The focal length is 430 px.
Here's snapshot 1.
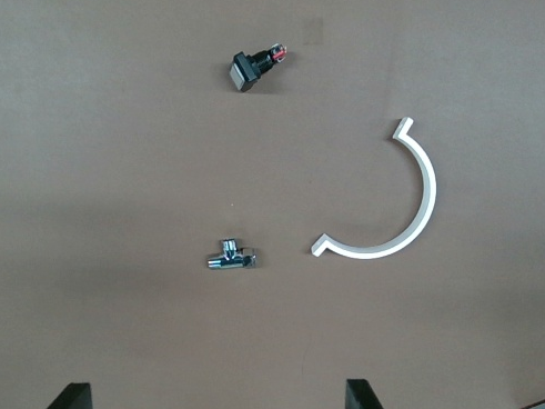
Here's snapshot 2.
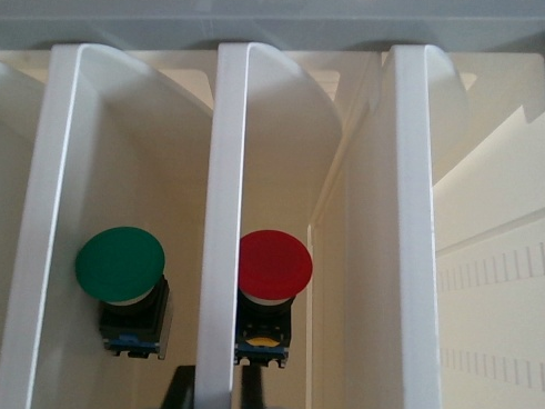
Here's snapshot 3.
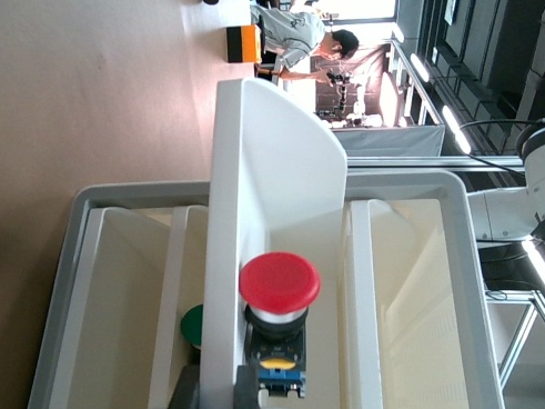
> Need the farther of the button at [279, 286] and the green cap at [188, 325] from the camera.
The green cap.
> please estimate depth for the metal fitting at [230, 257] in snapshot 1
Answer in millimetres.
~531 millimeters.
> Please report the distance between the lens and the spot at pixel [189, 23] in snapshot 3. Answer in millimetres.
~664 millimeters.
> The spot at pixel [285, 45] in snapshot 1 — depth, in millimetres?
~509 millimeters.
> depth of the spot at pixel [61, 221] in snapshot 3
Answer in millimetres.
~312 millimeters.
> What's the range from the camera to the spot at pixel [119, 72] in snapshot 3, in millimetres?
~415 millimeters.
